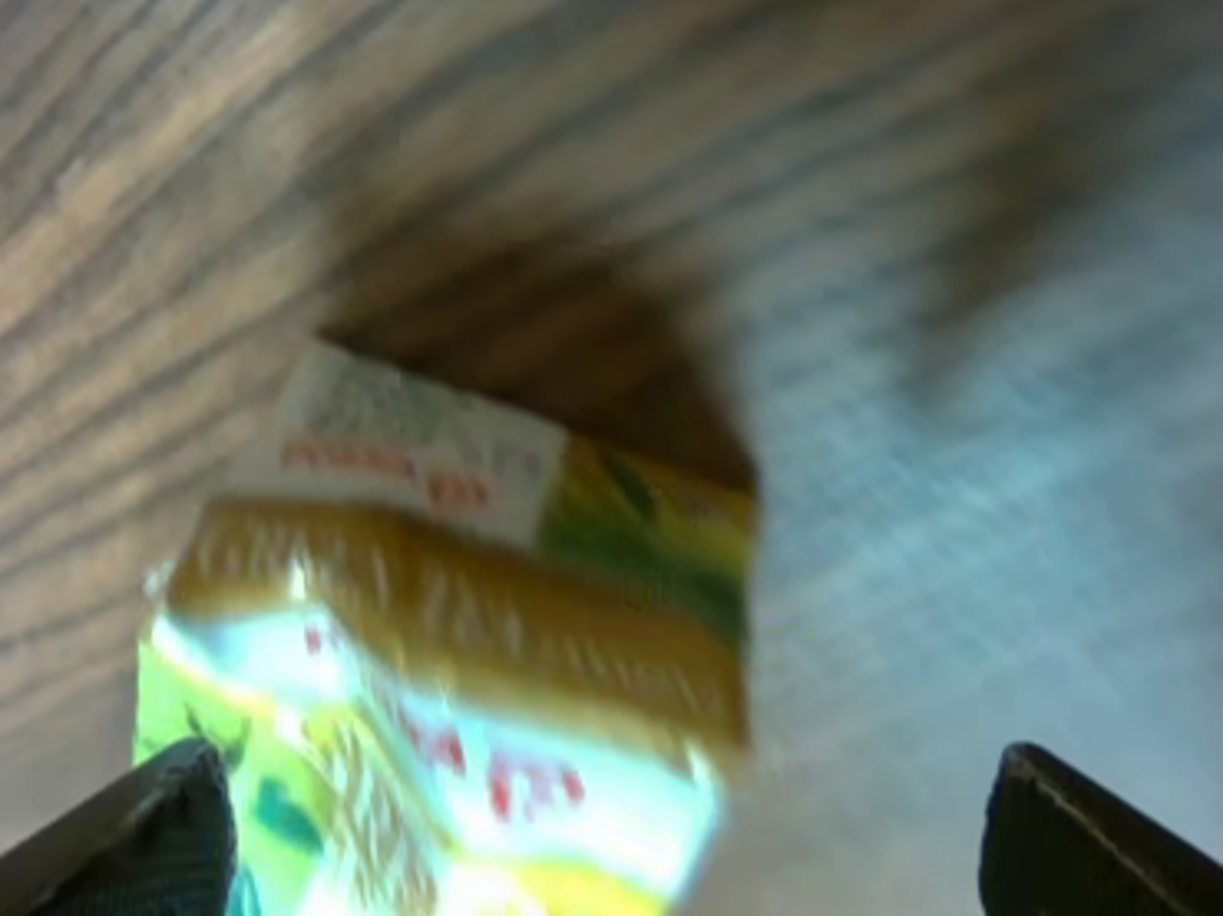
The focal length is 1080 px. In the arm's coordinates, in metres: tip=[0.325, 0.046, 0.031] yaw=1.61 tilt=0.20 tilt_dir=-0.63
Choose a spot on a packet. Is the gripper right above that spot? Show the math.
Packet: at (447, 639)
Going straight down, the gripper lands at: (599, 798)
Gap right in the image ≈ -0.015 m
Gap up in the image ≈ 0.012 m
Image right, in the arm's axes = (cos(yaw), sin(yaw)) = (cos(1.61), sin(1.61)) = (-0.039, 0.999)
Image up, in the arm's axes = (-sin(yaw), cos(yaw)) = (-0.999, -0.039)
Move = gap right × image right + gap up × image up = -0.015 × (-0.039, 0.999) + 0.012 × (-0.999, -0.039) = (-0.011, -0.015) m
Target = tip + move = (0.325, 0.046) + (-0.011, -0.015) = (0.314, 0.031) m
Length of the move = √((-0.011)² + (-0.015)²) = 0.019 m
Lined up (within 0.02 m)? 0.019 < 0.02, so yes
